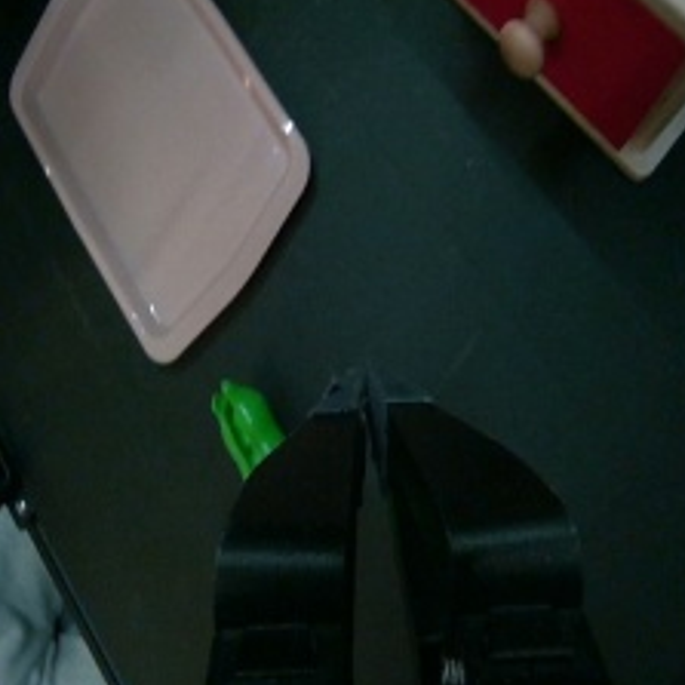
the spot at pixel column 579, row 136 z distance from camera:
10.2 in
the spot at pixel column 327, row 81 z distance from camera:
11.9 in
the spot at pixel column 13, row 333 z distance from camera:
15.0 in
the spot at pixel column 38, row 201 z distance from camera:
14.8 in
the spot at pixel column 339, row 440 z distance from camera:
3.9 in
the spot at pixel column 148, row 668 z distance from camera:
13.1 in
